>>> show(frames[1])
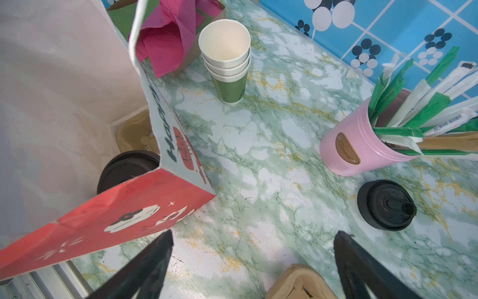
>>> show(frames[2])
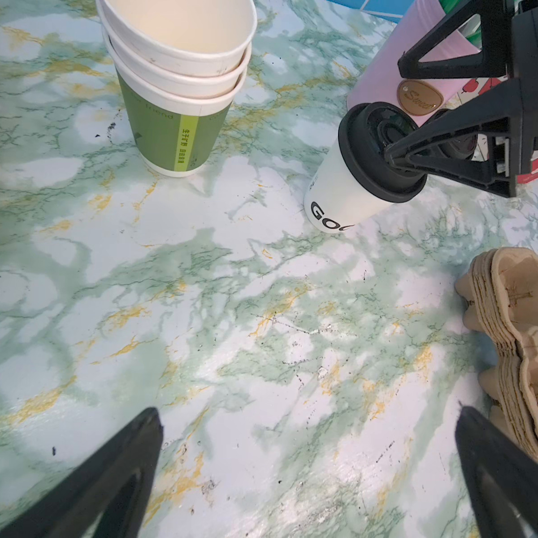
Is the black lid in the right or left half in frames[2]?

right

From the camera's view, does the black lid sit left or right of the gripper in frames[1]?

right

